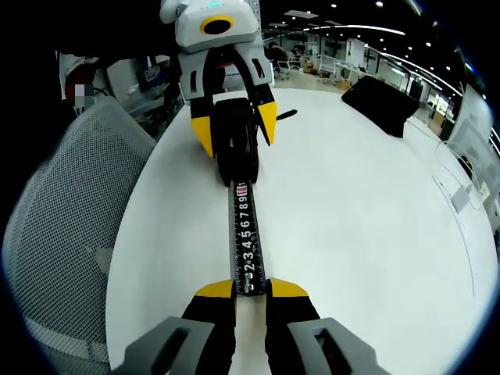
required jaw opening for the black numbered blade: 1.0in.
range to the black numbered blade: 4.6in.
